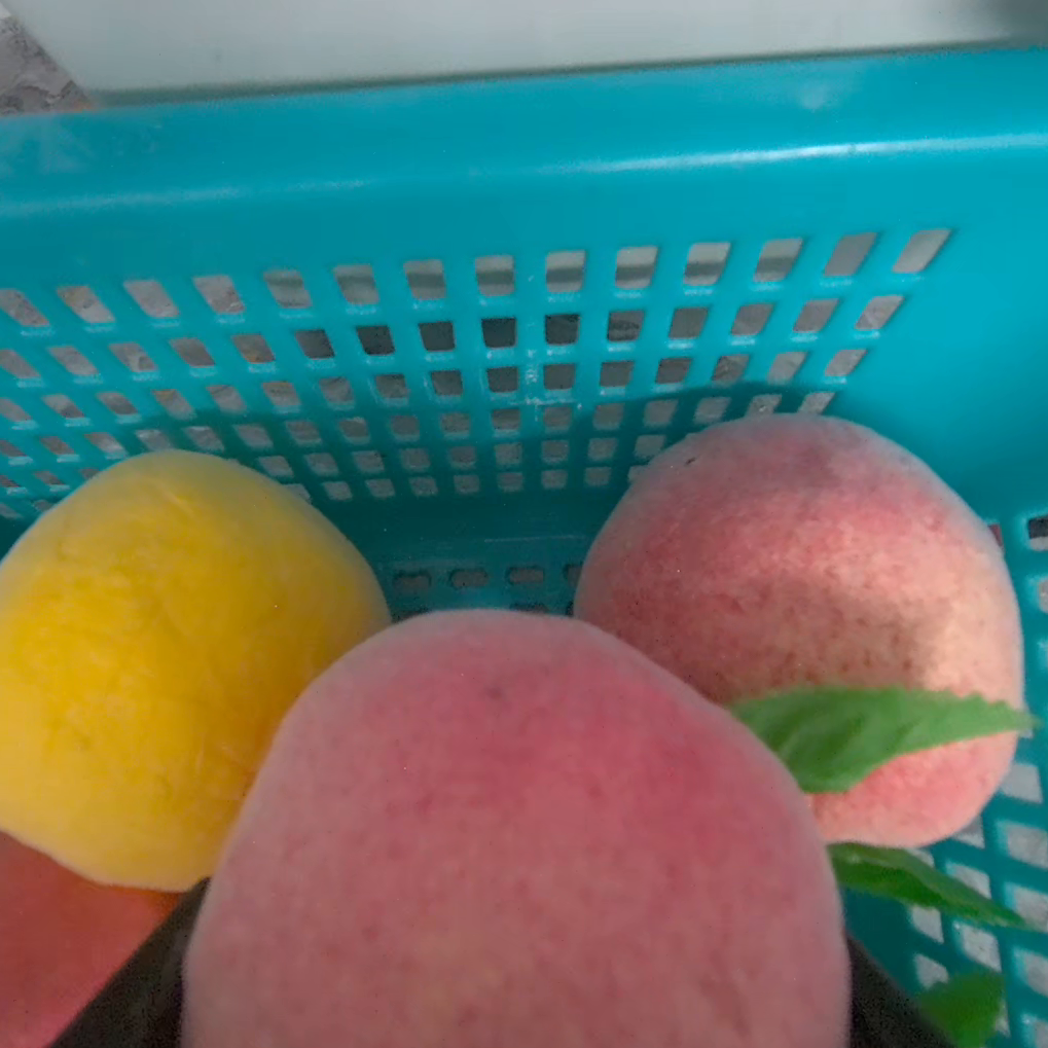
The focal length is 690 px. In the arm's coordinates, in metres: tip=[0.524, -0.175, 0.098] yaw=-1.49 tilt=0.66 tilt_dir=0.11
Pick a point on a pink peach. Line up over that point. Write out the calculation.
Pink peach: pixel (509, 883)
Going straight down, the gripper lands at: (503, 919)
Offset right in the image ≈ 0.002 m
Offset up in the image ≈ 0.013 m
Image right, in the arm's axes = (cos(yaw), sin(yaw)) = (cos(-1.49), sin(-1.49)) = (0.081, -0.997)
Image up, in the arm's axes = (-sin(yaw), cos(yaw)) = (0.997, 0.081)
Move = offset right × image right + offset up × image up = 0.002 × (0.081, -0.997) + 0.013 × (0.997, 0.081) = (0.013, -0.001) m
New position = tip + move = (0.524, -0.175) + (0.013, -0.001) = (0.537, -0.176) m
Length of the move = √(0.013² + (-0.001)²) = 0.013 m
Already lined up (within 0.02 m)? 0.013 < 0.02, so yes
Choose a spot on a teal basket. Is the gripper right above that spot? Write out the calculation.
Teal basket: pixel (494, 138)
Going straight down, the gripper lands at: (503, 919)
Offset right in the image ≈ 0.000 m
Offset up in the image ≈ 0.091 m
Image right, in the arm's axes = (cos(yaw), sin(yaw)) = (cos(-1.49), sin(-1.49)) = (0.081, -0.997)
Image up, in the arm's axes = (-sin(yaw), cos(yaw)) = (0.997, 0.081)
Move = offset right × image right + offset up × image up = 0.000 × (0.081, -0.997) + 0.091 × (0.997, 0.081) = (0.091, 0.007) m
New position = tip + move = (0.524, -0.175) + (0.091, 0.007) = (0.615, -0.168) m
Length of the move = √(0.091² + 0.007²) = 0.091 m
Lined up (within 0.02 m)? 0.091 ≥ 0.02, so no
